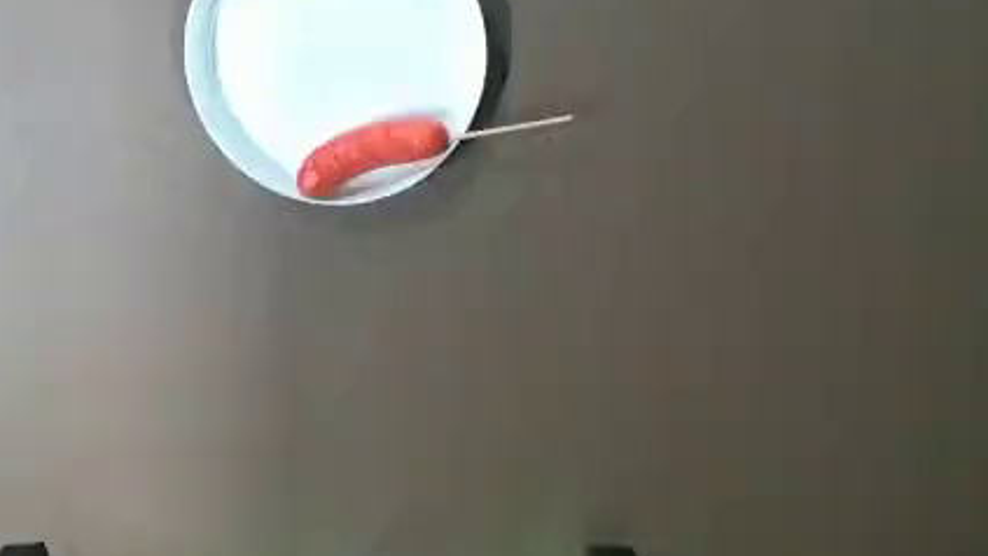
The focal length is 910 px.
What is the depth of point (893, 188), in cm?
57.4
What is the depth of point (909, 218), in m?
0.579
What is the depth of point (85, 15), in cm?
56.7
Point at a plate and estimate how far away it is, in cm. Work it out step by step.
Position in the image: (255, 1)
Edge pixels: (188, 61), (484, 40)
Size in the image = sqrt((484 - 188)**2 + (61 - 40)**2) = 297 px
Physical size ~ 18.2 cm
Distance from the camera = focal length * physical size / size in the image = 910 * 18.2 / 297 = 55.8 cm
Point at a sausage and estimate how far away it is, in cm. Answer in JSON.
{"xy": [372, 155], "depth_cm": 55.4}
